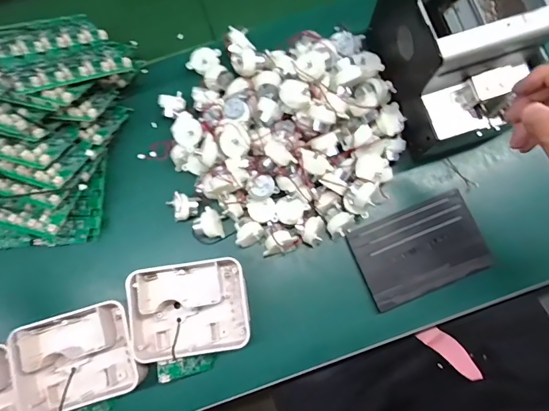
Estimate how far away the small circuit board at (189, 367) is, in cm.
43.3
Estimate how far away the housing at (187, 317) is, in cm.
44.3
